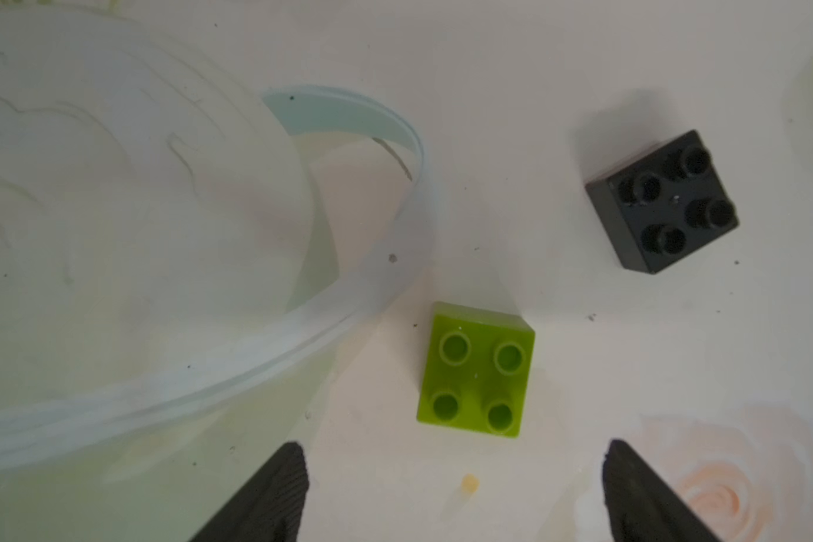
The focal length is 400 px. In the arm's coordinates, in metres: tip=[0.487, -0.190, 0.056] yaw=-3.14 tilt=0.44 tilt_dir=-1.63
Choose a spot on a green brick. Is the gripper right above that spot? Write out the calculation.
Green brick: pixel (476, 370)
Where the gripper would land: (456, 412)
Offset right in the picture ≈ 0.006 m
Offset up in the picture ≈ 0.012 m
Picture right, in the arm's axes = (cos(yaw), sin(yaw)) = (cos(-3.14), sin(-3.14)) = (-1.000, -0.002)
Picture up, in the arm's axes = (-sin(yaw), cos(yaw)) = (0.002, -1.000)
Move = offset right * picture right + offset up * picture up = 0.006 * (-1.000, -0.002) + 0.012 * (0.002, -1.000) = (-0.006, -0.012) m
Goal = tip + move = (0.487, -0.190) + (-0.006, -0.012) = (0.481, -0.202) m
Distance to move = sqrt((-0.006)^2 + (-0.012)^2) = 0.013 m
Lined up (within 0.02 m)? 0.013 < 0.02, so yes
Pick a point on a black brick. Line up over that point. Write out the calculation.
Black brick: pixel (663, 200)
Where the gripper would land: (456, 412)
Offset right in the picture ≈ 0.066 m
Offset up in the picture ≈ 0.062 m
Picture right, in the arm's axes = (cos(yaw), sin(yaw)) = (cos(-3.14), sin(-3.14)) = (-1.000, -0.002)
Picture up, in the arm's axes = (-sin(yaw), cos(yaw)) = (0.002, -1.000)
Move = offset right * picture right + offset up * picture up = 0.066 * (-1.000, -0.002) + 0.062 * (0.002, -1.000) = (-0.066, -0.062) m
Goal = tip + move = (0.487, -0.190) + (-0.066, -0.062) = (0.421, -0.252) m
Distance to move = sqrt((-0.066)^2 + (-0.062)^2) = 0.091 m
Lined up already (within 0.02 m)? 0.091 >= 0.02, so no
